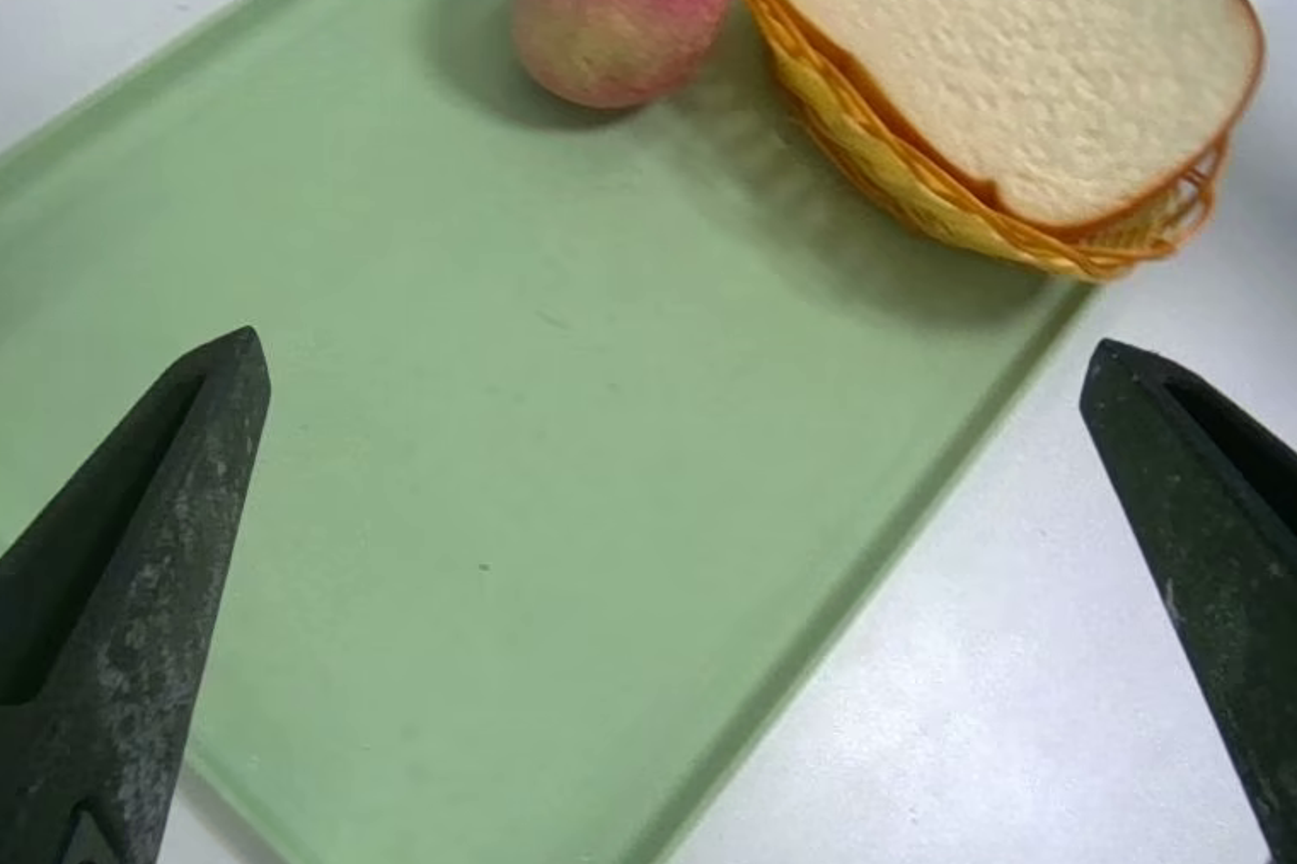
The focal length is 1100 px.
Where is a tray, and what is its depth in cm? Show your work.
Pixel: (645, 377)
Endpoints: (215, 17), (827, 641)
Apparent size = sqrt((827 - 215)^2 + (641 - 17)^2) = 874 px
Actual size: about 27.1 cm
Depth = focal length * actual size / apparent size = 1100 * 27.1 / 874 = 34.1 cm
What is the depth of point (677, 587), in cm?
31.7
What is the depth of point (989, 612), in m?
0.334
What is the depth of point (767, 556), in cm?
32.5
